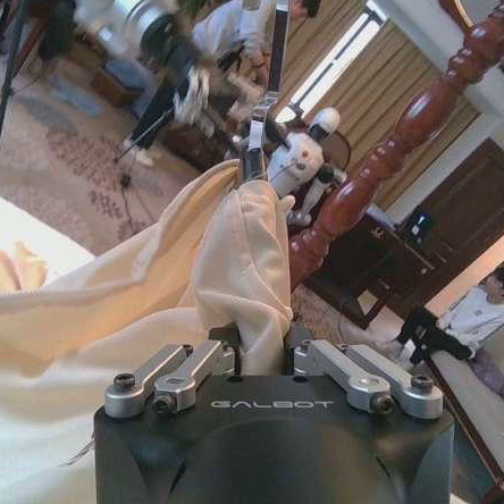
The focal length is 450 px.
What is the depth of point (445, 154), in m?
4.87
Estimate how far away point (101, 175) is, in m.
2.66
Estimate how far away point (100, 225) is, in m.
2.23
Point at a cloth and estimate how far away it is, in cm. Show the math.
Location: (471, 321)
Opposite edges: (454, 337), (491, 303)
Size in pixels = sqrt((491 - 454)^2 + (337 - 303)^2) = 50 px
Actual size ≈ 38.4 cm
Depth = focal length * actual size / size in pixels = 450 * 38.4 / 50 = 345.6 cm
